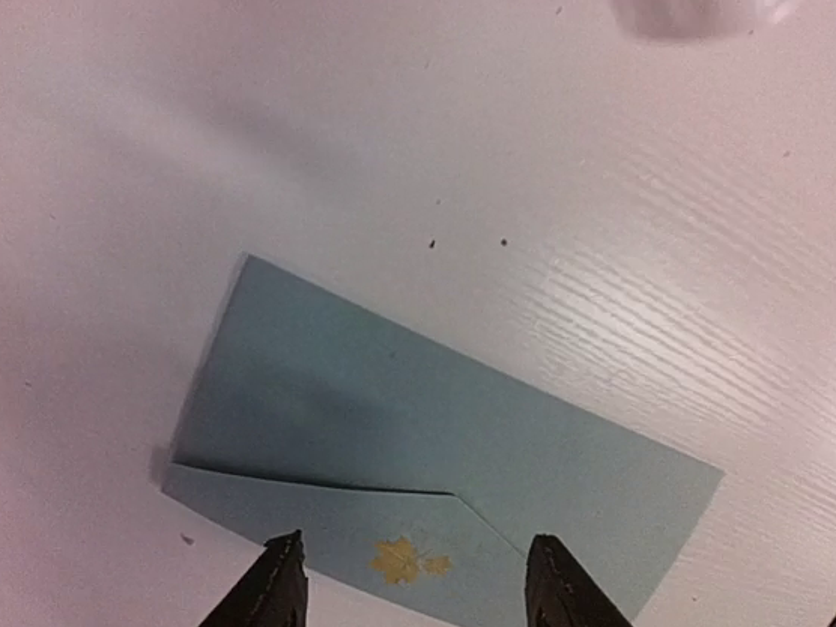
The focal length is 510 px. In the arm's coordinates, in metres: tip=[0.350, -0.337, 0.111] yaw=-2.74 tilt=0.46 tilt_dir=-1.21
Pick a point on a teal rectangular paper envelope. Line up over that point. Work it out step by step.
Teal rectangular paper envelope: at (420, 465)
Going straight down, the gripper lands at: (416, 438)
Error right in the picture ~ 0.002 m
Error up in the picture ~ -0.012 m
Picture right, in the arm's axes = (cos(yaw), sin(yaw)) = (cos(-2.74), sin(-2.74)) = (-0.920, -0.391)
Picture up, in the arm's axes = (-sin(yaw), cos(yaw)) = (0.391, -0.920)
Move = error right * picture right + error up * picture up = 0.002 * (-0.920, -0.391) + (-0.012) * (0.391, -0.920) = (-0.007, 0.010) m
Goal = tip + move = (0.350, -0.337) + (-0.007, 0.010) = (0.343, -0.327) m
Distance to move = sqrt((-0.007)**2 + 0.010**2) = 0.012 m
Lined up to begin with (within 0.02 m)? 0.012 < 0.02, so yes
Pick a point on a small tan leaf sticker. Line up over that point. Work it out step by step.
Small tan leaf sticker: at (436, 566)
Going straight down, the gripper lands at: (416, 438)
Error right in the picture ~ 0.009 m
Error up in the picture ~ -0.059 m
Picture right, in the arm's axes = (cos(yaw), sin(yaw)) = (cos(-2.74), sin(-2.74)) = (-0.920, -0.391)
Picture up, in the arm's axes = (-sin(yaw), cos(yaw)) = (0.391, -0.920)
Move = error right * picture right + error up * picture up = 0.009 * (-0.920, -0.391) + (-0.059) * (0.391, -0.920) = (-0.031, 0.051) m
Goal = tip + move = (0.350, -0.337) + (-0.031, 0.051) = (0.319, -0.286) m
Distance to move = sqrt((-0.031)**2 + 0.051**2) = 0.060 m
Lined up to begin with (within 0.02 m)? 0.060 >= 0.02, so no
